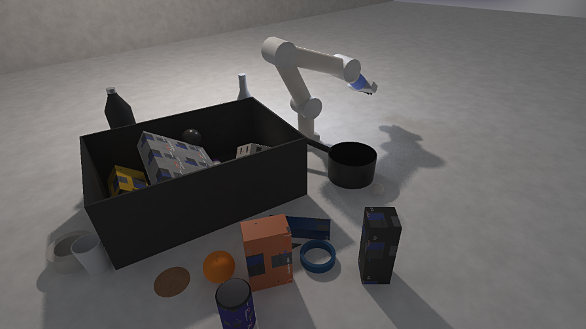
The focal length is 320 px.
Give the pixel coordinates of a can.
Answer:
(235,304)

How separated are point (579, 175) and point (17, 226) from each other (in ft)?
6.173

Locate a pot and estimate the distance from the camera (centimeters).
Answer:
(351, 158), 123.8 centimeters

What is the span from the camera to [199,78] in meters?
2.161

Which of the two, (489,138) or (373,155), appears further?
(489,138)

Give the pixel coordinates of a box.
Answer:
(267, 251)

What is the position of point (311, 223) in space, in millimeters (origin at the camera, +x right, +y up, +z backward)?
(54, -170, -928)

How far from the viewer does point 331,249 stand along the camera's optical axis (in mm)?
863

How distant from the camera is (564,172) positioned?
3.829 ft

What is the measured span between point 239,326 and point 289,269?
0.171 m

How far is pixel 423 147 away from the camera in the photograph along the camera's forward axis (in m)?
1.336

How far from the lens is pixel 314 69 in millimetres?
1198

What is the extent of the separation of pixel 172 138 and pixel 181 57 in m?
1.697

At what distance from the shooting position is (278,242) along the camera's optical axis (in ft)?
2.360

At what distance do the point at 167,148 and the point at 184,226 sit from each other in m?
0.252

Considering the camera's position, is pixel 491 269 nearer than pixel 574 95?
Yes

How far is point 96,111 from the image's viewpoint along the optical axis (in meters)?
1.730

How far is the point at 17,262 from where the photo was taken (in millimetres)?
884

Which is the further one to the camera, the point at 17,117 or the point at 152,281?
the point at 17,117

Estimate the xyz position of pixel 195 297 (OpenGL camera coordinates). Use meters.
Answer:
(-0.235, -0.321, -0.781)
